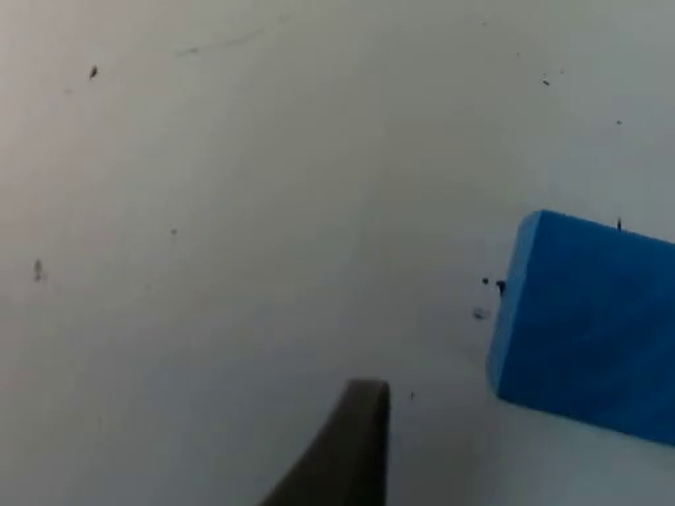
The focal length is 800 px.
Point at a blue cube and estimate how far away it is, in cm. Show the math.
Position in the image: (608, 315)
Edges: (581, 421), (628, 232)
Apparent size = sqrt((628 - 581)^2 + (421 - 232)^2) = 195 px
Actual size ≈ 5.3 cm
Depth = focal length * actual size / apparent size = 800 * 5.3 / 195 = 21.7 cm
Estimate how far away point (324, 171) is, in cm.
27.9
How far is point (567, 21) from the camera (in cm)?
28.0
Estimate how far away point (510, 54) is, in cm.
28.0
